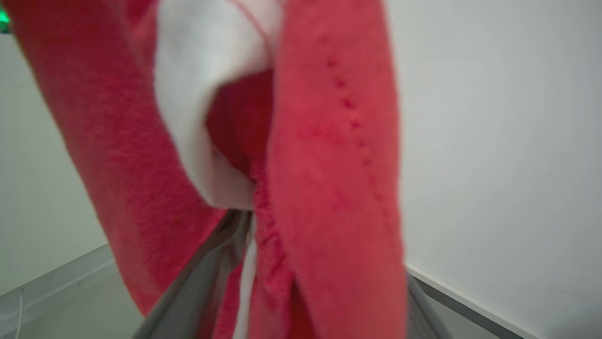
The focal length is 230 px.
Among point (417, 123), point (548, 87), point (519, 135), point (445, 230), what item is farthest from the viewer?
point (445, 230)

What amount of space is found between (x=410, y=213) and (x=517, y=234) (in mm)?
211

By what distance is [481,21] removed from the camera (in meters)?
0.316

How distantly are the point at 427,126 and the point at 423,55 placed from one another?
12.9 centimetres

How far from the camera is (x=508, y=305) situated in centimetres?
49.5

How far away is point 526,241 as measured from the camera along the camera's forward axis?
0.414 m

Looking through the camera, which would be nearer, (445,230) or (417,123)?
(417,123)

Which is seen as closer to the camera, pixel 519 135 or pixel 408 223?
pixel 519 135

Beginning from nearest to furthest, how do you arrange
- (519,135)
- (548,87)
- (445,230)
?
(548,87)
(519,135)
(445,230)

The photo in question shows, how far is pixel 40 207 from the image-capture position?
529 millimetres

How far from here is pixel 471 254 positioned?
1.682 feet

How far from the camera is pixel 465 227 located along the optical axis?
1.610ft

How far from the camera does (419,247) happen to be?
2.007 ft

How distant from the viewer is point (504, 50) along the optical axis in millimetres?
313

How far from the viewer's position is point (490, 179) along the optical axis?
41.0 centimetres

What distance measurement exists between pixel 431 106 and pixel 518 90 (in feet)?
0.415

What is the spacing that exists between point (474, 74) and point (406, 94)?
117mm

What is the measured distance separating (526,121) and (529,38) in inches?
4.62

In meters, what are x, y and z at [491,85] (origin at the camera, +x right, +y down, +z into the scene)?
(0.306, -0.161, 0.345)

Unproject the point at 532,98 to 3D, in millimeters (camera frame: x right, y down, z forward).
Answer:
(347, -131, 316)

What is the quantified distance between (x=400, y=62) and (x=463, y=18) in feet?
0.375

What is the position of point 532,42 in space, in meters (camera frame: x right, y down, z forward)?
(0.322, -0.199, 0.287)

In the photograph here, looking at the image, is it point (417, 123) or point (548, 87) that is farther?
point (417, 123)
